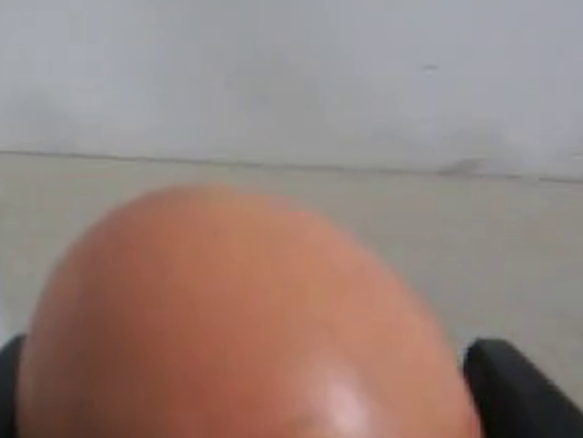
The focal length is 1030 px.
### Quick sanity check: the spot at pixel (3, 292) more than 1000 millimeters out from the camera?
no

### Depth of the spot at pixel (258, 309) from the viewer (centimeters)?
8.7

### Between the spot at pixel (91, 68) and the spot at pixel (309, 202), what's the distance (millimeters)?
149

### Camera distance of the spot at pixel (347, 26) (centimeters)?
51.2

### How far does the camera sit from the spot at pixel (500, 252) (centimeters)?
50.1

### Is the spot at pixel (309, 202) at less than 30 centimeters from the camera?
no

